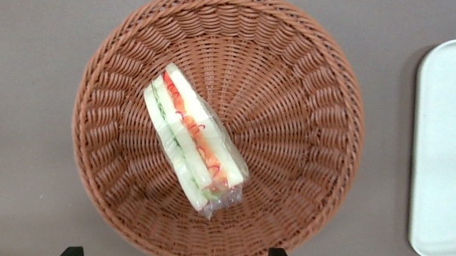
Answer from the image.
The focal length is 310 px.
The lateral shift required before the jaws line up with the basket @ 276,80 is 9.4 cm right.
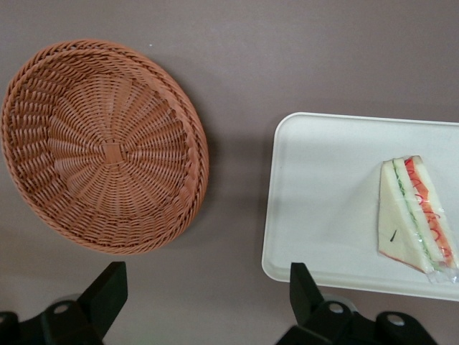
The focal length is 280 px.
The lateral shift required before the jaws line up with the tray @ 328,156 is 15.0 cm right.
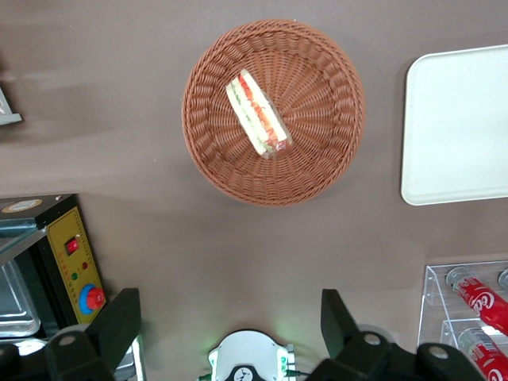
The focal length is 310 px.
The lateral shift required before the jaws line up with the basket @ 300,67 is 8.7 cm right.
